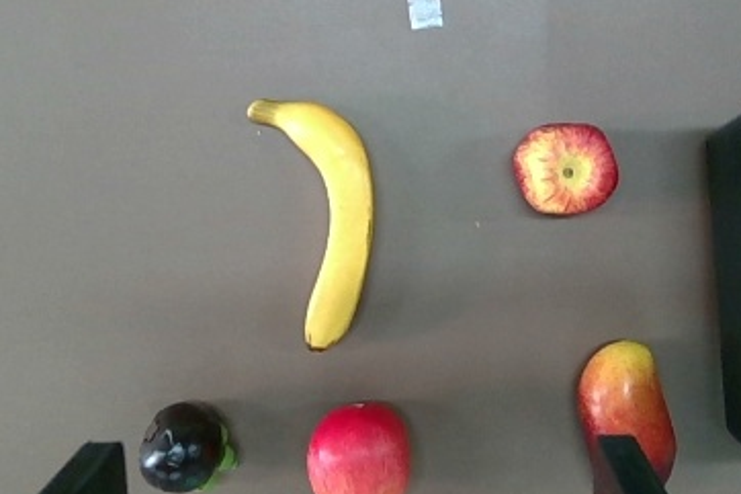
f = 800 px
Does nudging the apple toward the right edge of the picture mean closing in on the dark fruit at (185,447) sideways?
no
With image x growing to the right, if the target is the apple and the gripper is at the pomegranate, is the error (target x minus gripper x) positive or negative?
positive
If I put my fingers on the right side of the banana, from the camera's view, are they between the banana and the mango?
yes
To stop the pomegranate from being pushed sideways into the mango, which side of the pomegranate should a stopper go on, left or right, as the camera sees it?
right
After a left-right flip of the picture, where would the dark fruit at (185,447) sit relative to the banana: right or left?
right
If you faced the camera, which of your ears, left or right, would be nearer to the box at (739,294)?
left
